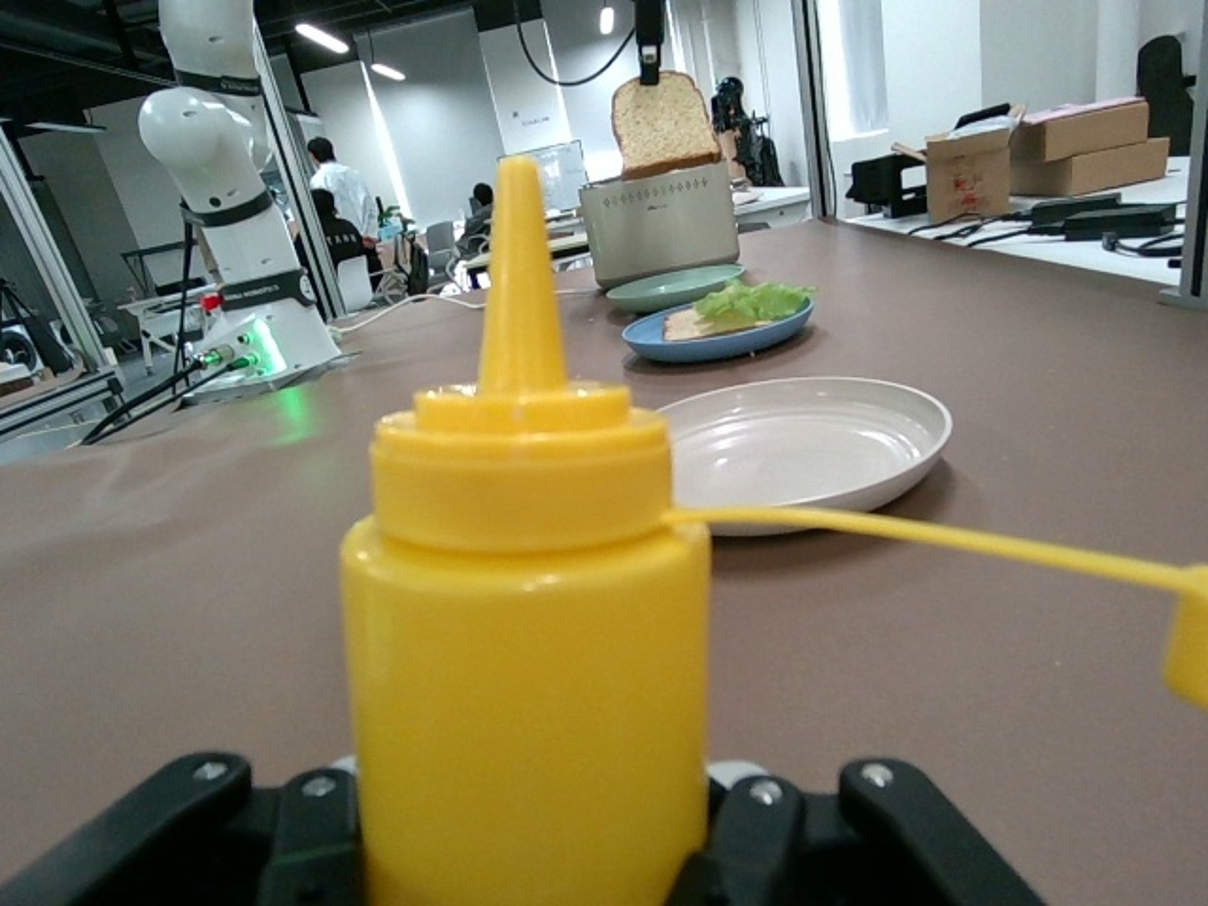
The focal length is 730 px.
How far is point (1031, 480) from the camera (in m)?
0.362
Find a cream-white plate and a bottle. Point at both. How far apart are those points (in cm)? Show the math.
Cream-white plate: at (795, 442), depth ≈ 45.5 cm
Bottle: at (525, 603), depth ≈ 8.2 cm
Gap across the image ≈ 12.8 cm
Depth gap = 45.5 − 8.2 = 37.3 cm
Distance = √(gap across the image² + depth gap²) = √(12.8² + 37.3²) = 39.4 cm
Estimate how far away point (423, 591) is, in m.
0.083
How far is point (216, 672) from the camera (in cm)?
34.7
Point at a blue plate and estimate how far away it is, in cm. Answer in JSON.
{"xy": [635, 335], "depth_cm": 77.7}
